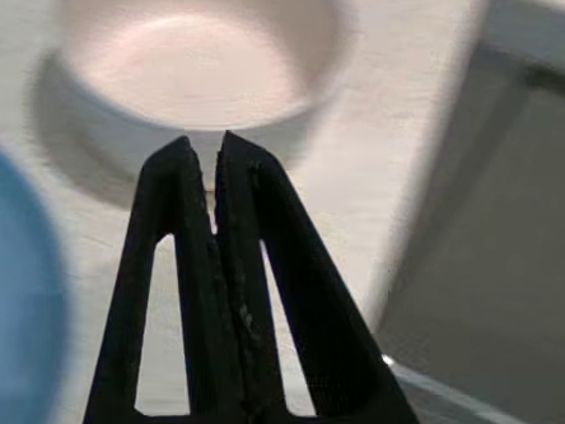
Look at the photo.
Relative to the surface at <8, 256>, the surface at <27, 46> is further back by 6 cm.
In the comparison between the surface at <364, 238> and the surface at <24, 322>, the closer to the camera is the surface at <24, 322>.
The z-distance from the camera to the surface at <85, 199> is 32 cm.
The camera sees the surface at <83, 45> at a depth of 35 cm.
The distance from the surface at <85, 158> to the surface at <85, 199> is 2 cm.
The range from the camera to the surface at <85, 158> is 33 cm.
